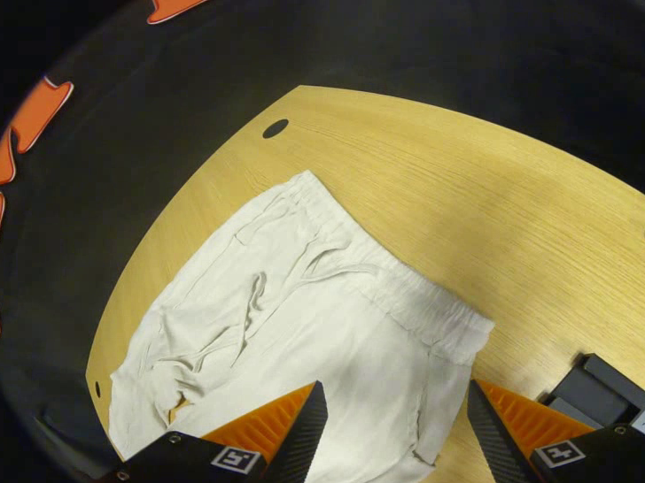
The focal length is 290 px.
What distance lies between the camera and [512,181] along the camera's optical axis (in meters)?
0.232

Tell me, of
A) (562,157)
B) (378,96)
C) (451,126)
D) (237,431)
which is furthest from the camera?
(378,96)

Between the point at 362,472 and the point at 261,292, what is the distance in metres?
0.217

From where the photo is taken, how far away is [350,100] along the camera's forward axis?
17.59 inches

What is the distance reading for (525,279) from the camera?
18.2cm

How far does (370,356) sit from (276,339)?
94 mm

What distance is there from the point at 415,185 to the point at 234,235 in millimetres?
230

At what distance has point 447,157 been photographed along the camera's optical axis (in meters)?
0.283

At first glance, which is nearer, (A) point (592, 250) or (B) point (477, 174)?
(A) point (592, 250)

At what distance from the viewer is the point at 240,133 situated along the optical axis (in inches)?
22.07

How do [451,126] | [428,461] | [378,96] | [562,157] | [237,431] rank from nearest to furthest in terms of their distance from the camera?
[237,431] < [428,461] < [562,157] < [451,126] < [378,96]

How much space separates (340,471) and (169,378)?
241 millimetres

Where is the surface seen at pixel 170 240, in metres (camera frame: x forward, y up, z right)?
(0.461, 0.009, -0.277)

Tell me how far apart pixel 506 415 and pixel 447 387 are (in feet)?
0.302

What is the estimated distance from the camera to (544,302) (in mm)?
165

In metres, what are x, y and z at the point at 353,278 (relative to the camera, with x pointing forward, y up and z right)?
(0.245, -0.036, 0.027)

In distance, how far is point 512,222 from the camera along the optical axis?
0.212 meters

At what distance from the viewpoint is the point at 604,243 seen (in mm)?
156

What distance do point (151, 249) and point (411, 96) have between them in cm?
70.5

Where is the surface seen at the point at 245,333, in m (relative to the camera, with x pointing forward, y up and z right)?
(0.271, -0.103, -0.082)

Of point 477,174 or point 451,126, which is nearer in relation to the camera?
point 477,174

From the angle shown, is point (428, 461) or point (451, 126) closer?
point (428, 461)

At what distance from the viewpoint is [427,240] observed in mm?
242
